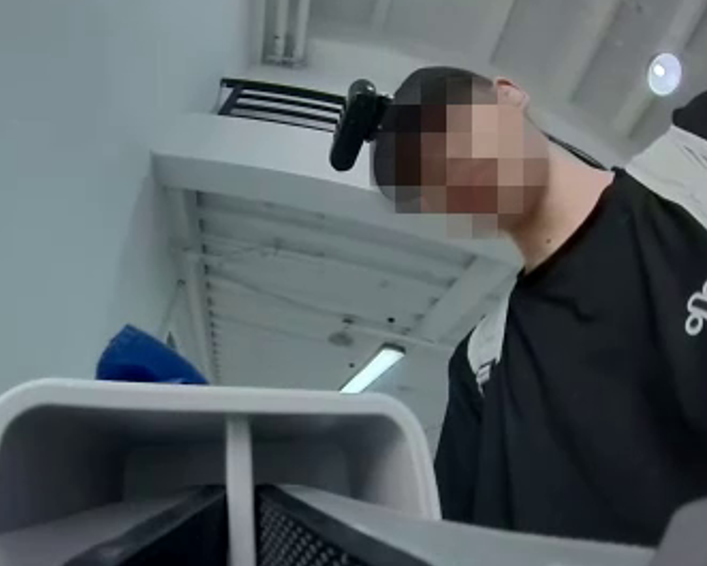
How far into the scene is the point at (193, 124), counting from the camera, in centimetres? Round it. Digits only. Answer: 142
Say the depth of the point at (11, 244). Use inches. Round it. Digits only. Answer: 20
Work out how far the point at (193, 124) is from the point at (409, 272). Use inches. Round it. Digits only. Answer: 62
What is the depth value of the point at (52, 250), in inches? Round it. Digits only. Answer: 26
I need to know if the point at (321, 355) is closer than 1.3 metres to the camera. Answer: no
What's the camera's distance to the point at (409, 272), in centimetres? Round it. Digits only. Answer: 225
